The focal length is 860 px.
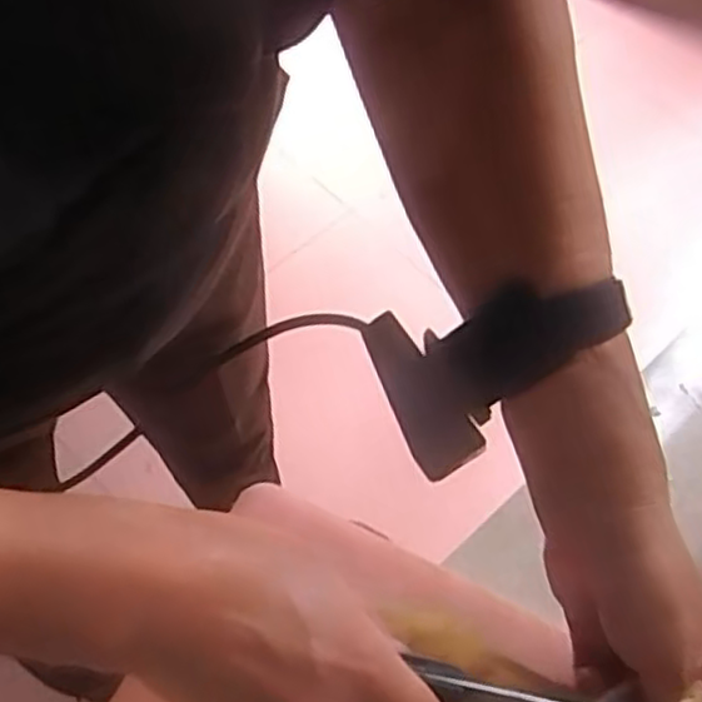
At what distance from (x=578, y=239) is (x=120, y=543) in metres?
0.20

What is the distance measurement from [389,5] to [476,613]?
29.1 cm

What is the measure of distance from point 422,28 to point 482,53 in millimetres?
24

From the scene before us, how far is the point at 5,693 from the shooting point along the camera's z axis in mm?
1062

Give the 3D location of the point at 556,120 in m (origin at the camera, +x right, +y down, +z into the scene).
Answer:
(0.074, -0.081, 0.314)

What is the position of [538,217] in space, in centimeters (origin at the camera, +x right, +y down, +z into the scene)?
(6.9, -4.8, 31.6)

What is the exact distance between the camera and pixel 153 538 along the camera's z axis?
0.28 meters

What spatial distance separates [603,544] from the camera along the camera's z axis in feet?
1.09

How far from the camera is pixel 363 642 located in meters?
0.29

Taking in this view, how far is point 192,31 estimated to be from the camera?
10.17 inches

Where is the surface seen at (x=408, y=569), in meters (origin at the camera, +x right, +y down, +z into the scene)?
(0.031, 0.117, 0.447)

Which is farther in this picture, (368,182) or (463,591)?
(368,182)

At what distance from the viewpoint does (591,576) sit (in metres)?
0.34

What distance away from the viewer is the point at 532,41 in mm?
307

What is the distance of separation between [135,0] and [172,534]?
159 mm

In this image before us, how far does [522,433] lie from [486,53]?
5.83 inches

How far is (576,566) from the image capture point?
347mm

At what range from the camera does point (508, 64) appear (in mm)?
306
